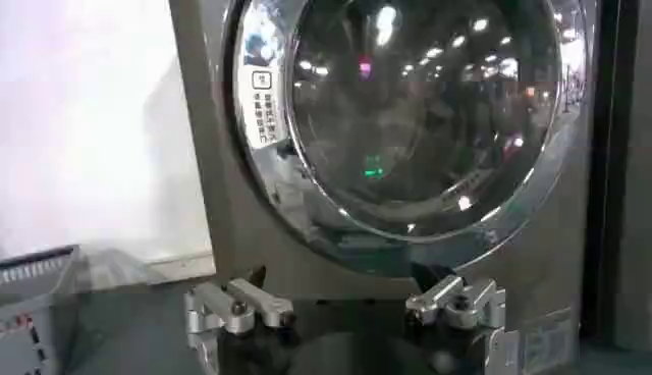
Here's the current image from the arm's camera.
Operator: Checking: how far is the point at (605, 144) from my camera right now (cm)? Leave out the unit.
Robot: 62.9
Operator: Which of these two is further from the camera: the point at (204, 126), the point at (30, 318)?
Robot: point at (30, 318)
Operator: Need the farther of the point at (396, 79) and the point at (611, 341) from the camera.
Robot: point at (611, 341)
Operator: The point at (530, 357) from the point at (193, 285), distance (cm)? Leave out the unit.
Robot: 107.6
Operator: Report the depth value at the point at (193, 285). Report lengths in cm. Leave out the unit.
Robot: 124.8
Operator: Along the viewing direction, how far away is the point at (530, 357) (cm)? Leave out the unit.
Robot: 65.7
